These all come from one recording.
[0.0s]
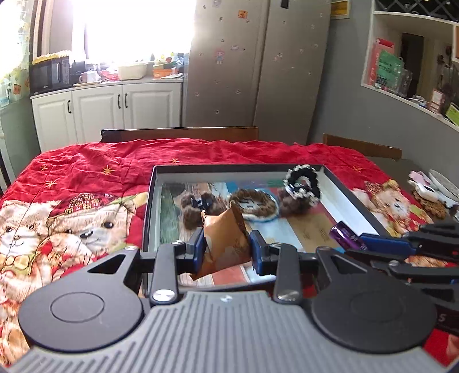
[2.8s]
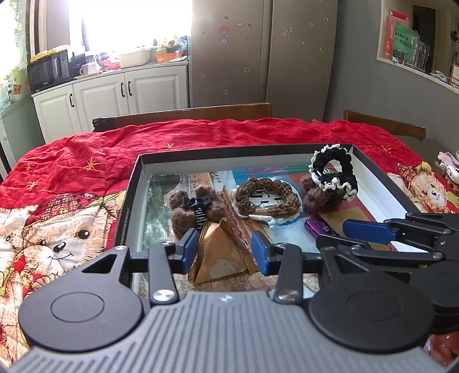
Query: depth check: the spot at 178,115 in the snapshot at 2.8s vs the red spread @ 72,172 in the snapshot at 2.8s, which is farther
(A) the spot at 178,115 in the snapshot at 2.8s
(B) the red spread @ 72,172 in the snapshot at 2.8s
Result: (A) the spot at 178,115 in the snapshot at 2.8s
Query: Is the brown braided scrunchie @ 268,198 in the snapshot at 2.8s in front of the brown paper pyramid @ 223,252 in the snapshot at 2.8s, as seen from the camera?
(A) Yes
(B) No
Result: (B) No
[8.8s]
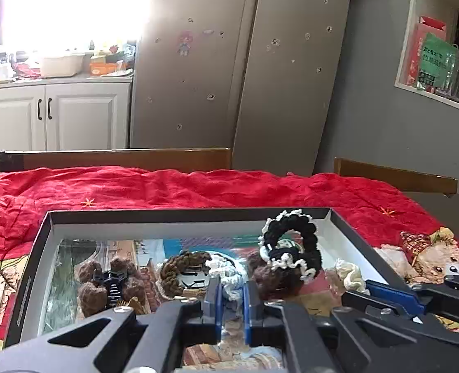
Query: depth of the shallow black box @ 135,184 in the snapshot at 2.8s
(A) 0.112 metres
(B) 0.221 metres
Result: (B) 0.221 metres
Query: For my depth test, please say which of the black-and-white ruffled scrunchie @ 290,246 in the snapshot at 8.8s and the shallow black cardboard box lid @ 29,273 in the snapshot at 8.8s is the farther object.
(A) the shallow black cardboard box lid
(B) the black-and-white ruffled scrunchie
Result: (B) the black-and-white ruffled scrunchie
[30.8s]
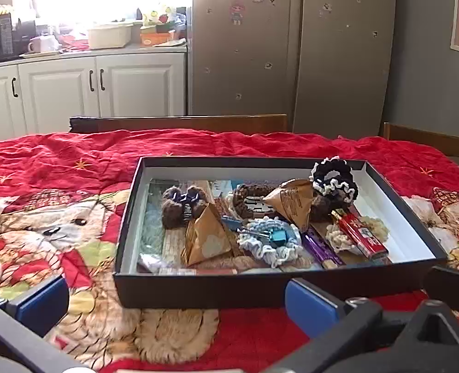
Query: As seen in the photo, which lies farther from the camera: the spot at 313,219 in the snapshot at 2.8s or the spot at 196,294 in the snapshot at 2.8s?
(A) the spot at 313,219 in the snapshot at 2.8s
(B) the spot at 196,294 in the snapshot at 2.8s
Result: (A) the spot at 313,219 in the snapshot at 2.8s
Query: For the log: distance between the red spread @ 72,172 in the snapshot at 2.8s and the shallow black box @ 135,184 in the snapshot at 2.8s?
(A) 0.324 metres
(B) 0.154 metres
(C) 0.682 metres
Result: (B) 0.154 metres
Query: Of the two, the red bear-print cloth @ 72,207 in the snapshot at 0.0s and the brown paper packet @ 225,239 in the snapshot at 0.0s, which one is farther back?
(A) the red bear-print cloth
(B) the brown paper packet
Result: (A) the red bear-print cloth
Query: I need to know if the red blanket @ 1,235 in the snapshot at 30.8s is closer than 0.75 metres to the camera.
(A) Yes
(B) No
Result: (A) Yes
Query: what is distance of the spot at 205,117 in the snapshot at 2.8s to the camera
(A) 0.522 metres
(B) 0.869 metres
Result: (A) 0.522 metres
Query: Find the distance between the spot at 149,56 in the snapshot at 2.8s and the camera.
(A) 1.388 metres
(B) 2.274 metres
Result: (A) 1.388 metres
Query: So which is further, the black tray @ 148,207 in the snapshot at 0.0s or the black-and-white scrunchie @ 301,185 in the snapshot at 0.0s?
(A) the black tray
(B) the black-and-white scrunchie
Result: (B) the black-and-white scrunchie
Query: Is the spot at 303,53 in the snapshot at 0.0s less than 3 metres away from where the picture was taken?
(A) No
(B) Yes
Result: (B) Yes
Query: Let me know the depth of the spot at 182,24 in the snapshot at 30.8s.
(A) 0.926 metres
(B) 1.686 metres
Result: (B) 1.686 metres
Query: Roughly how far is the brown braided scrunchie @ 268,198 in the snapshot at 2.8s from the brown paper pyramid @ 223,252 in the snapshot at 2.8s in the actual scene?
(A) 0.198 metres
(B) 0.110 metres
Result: (B) 0.110 metres
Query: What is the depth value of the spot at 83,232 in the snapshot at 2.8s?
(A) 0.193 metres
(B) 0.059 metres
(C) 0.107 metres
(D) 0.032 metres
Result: (A) 0.193 metres
